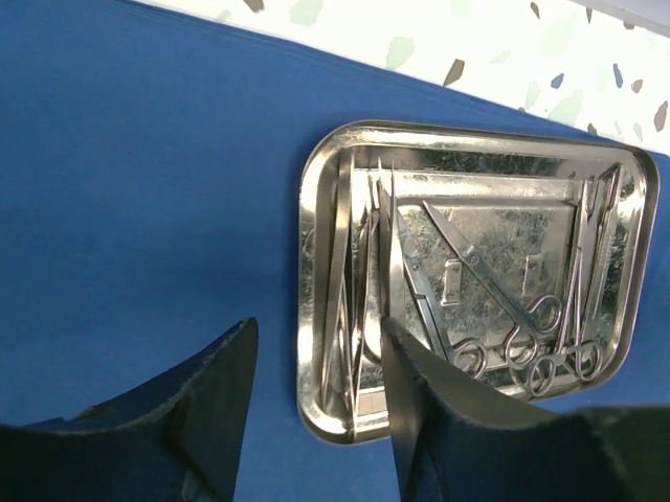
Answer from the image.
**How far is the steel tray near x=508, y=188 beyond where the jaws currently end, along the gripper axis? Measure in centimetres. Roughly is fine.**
Approx. 10 centimetres

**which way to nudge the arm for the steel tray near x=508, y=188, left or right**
Right

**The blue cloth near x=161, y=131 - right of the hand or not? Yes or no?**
No

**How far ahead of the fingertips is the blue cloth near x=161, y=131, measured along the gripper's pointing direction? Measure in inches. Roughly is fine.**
Approx. 3 inches

